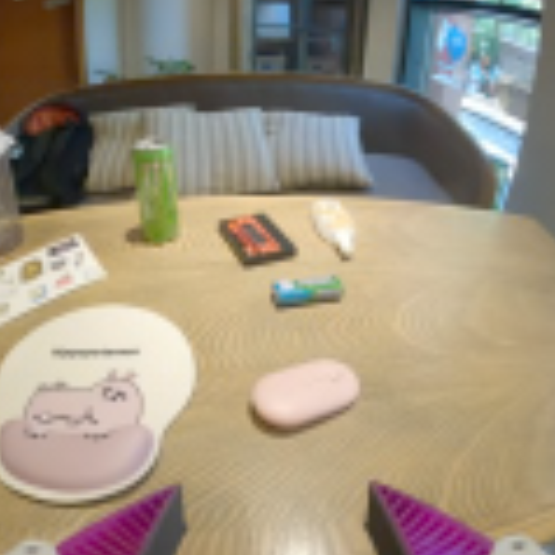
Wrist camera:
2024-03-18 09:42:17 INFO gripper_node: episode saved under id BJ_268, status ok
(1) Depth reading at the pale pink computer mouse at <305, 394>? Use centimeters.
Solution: 35.1 centimetres
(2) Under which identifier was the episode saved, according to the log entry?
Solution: BJ_268
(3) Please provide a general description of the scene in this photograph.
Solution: A light wooden table holds several small objects, including a pink computer mouse, a mouse mat with a cartoon animal, a green can and a cassette-like item. Behind it is a curved grey sofa with striped cushions and a dark bag, and a window is visible on the right. Two purple gripper fingers appear at the bottom edge.
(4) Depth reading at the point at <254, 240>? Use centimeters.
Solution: 57.6 centimetres
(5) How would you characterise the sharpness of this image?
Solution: Blurry and low in resolution
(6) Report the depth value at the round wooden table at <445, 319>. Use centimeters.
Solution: 48.0 centimetres
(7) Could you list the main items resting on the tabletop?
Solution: Mouse, mouse mat, can, cassette-like object, small blue-and-green cylinder, white bottle-shaped item, sticker sheet
